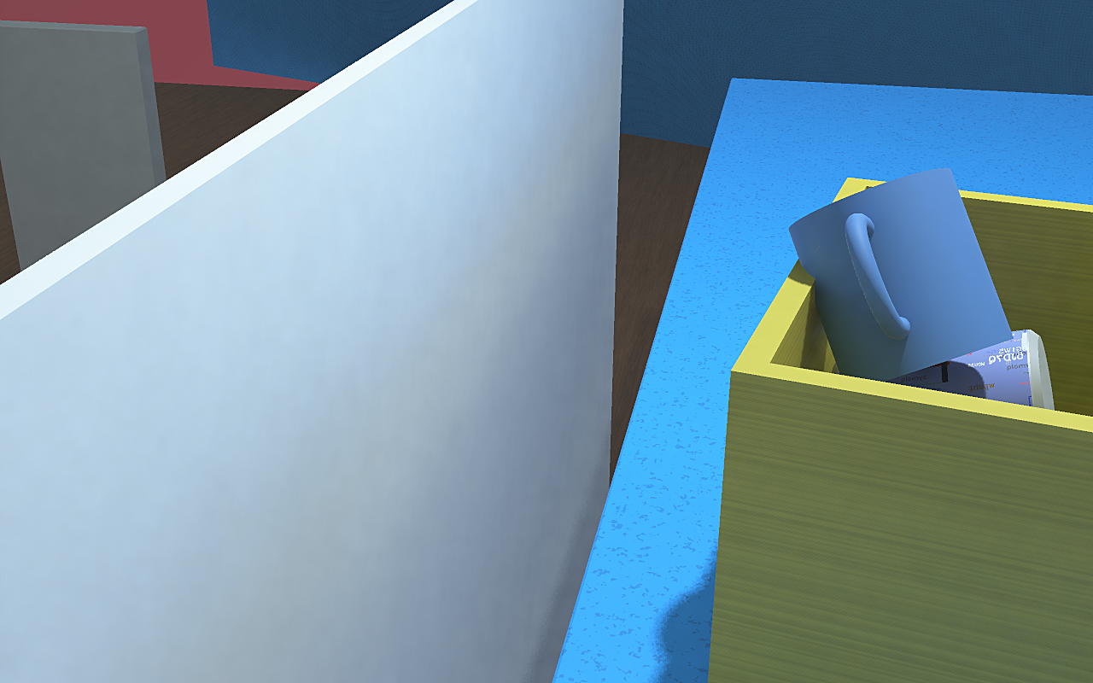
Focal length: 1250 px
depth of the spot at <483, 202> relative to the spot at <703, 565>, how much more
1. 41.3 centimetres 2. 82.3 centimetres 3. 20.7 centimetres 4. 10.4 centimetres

1.

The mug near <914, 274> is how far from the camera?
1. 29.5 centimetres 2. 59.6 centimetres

2.

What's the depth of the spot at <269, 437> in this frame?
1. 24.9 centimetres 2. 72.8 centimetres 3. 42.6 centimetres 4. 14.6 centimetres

2.

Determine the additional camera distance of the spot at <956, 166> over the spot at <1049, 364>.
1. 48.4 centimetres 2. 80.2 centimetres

2.

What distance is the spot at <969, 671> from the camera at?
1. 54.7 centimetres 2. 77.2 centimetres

1.

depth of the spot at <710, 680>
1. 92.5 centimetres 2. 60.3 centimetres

2.

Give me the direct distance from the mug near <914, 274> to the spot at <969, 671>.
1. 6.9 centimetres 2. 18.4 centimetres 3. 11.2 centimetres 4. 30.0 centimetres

2.

